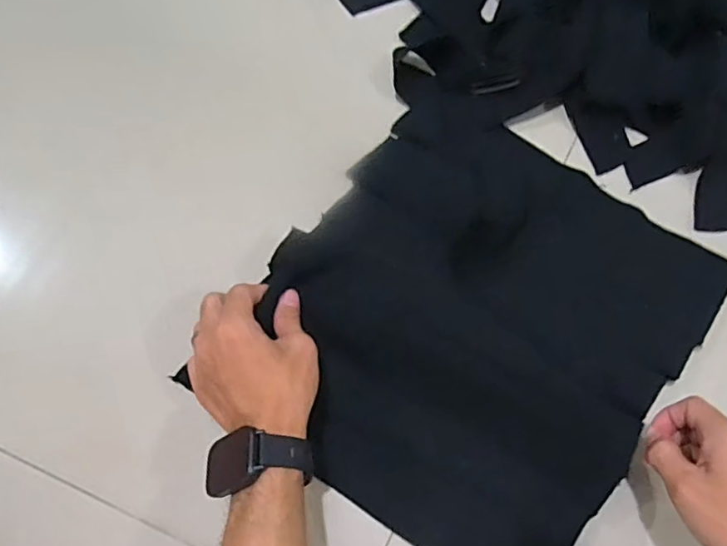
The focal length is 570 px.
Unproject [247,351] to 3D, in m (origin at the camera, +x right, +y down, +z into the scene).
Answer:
(-0.078, 0.056, 0.406)

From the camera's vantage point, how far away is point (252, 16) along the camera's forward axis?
67.5 centimetres

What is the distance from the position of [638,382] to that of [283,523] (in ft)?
0.971

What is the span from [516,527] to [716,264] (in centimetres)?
28.9

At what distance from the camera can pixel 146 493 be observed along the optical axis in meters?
0.448

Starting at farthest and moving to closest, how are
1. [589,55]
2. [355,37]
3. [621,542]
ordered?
[355,37], [589,55], [621,542]

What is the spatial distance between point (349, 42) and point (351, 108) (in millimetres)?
81

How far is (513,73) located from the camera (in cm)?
56.9

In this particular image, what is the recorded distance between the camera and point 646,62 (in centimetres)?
53.6

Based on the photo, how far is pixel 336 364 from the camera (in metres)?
0.471

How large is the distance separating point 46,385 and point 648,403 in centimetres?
49.9

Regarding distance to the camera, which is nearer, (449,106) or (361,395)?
(361,395)

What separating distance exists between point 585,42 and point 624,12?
45 millimetres

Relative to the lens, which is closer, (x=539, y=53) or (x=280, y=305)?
(x=280, y=305)

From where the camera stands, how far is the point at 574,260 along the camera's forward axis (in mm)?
477

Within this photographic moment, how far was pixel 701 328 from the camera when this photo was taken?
1.463 ft

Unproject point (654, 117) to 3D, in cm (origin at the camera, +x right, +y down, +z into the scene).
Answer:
(28.0, -14.8, 52.6)

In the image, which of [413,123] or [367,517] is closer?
[367,517]

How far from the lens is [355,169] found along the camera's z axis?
1.818 ft

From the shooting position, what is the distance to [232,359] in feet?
1.331

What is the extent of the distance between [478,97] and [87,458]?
47.2 centimetres

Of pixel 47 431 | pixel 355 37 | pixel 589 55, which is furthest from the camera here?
pixel 355 37

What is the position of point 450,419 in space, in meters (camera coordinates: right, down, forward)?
(0.071, 0.120, 0.443)
